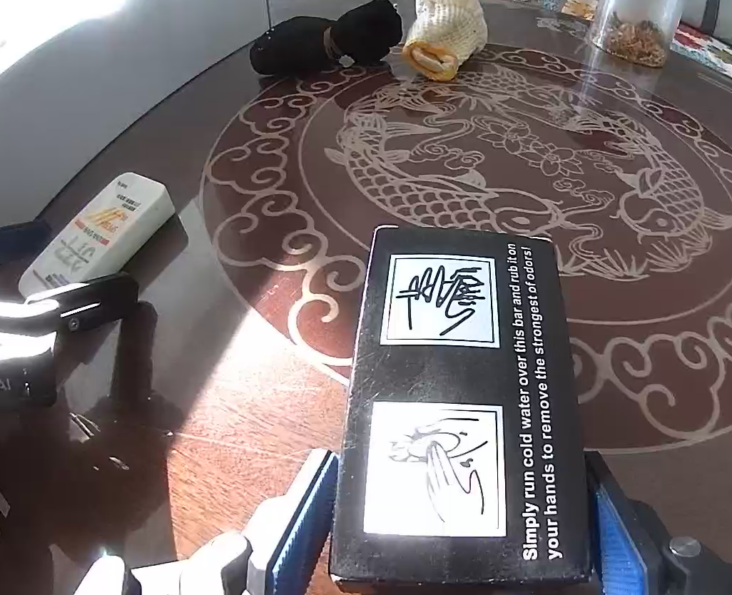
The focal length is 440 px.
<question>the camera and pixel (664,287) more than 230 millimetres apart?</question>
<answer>no</answer>
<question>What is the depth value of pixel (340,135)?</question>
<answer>236 millimetres</answer>
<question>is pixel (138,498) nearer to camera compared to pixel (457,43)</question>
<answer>yes</answer>
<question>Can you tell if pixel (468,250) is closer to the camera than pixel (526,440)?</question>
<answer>no</answer>
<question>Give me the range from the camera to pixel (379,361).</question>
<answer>109 millimetres</answer>
